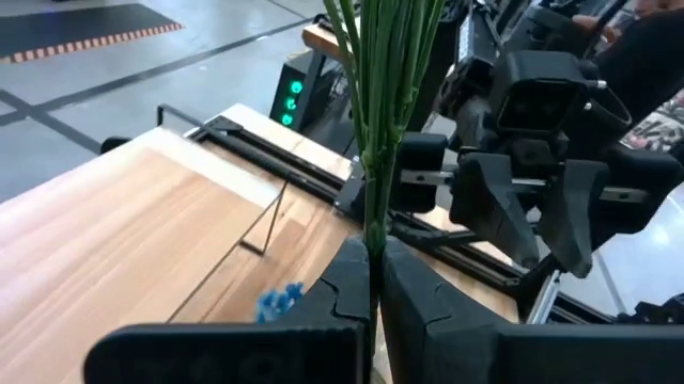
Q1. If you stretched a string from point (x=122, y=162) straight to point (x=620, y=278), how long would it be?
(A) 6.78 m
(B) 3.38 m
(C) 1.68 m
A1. B

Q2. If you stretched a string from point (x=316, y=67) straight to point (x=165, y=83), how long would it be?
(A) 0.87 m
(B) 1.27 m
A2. B

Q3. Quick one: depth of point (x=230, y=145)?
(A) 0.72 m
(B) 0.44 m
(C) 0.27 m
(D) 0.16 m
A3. A

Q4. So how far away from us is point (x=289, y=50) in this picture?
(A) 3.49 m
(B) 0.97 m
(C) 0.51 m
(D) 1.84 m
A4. A

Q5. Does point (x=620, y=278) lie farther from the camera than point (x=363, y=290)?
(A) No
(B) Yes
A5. B

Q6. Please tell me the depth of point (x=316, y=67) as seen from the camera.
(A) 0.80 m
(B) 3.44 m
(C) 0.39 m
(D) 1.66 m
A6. D

